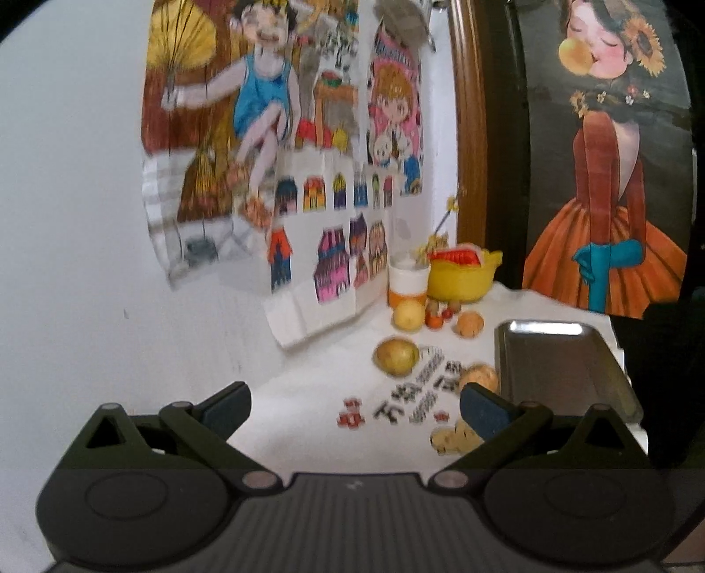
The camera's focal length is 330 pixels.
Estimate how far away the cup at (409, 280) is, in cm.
64.3
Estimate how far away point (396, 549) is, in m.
0.041
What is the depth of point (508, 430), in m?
0.079
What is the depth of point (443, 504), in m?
0.052
